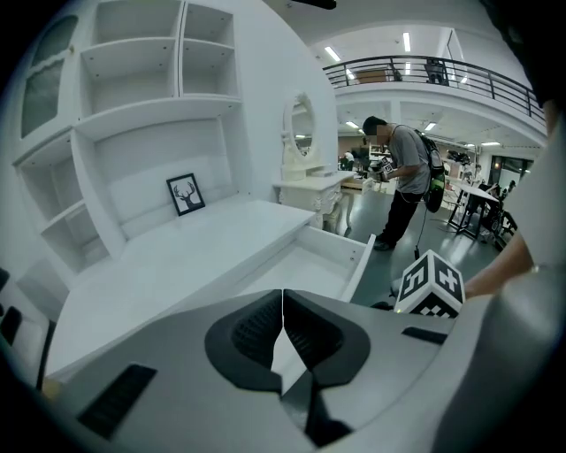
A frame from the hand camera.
viewer distance to point (172, 220) (mm): 579
range to point (363, 213) (mm): 2443
depth to point (293, 287) (mm): 379
distance camera to point (171, 221) (mm): 572
